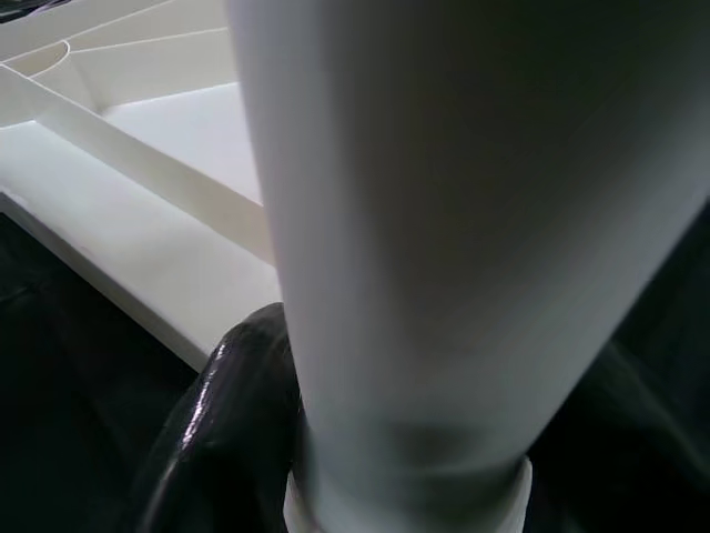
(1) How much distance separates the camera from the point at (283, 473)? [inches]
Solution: 2.5in
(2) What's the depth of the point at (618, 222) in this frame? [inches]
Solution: 1.8in
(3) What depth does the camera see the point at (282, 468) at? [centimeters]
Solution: 6.2cm
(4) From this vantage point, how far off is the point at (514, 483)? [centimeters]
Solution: 6.4cm
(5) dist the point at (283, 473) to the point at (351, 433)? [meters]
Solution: 0.014m
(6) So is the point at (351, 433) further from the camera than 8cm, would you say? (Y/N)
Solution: N
